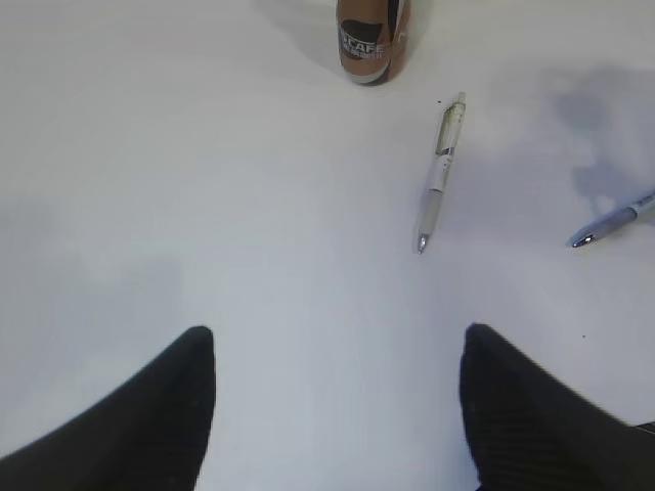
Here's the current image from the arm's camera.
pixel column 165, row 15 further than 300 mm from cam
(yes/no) Yes
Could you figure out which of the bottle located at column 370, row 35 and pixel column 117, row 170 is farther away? Pixel column 117, row 170 sits farther back.
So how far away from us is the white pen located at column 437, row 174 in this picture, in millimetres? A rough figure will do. I'd estimate 417 mm.
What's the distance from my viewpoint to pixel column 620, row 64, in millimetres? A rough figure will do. 440 mm or so.
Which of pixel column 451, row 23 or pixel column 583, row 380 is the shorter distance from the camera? That would be pixel column 583, row 380.
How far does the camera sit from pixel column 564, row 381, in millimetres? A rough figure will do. Somewhere near 379 mm.
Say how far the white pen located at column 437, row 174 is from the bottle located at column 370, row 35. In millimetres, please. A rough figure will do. I'd say 122 mm.
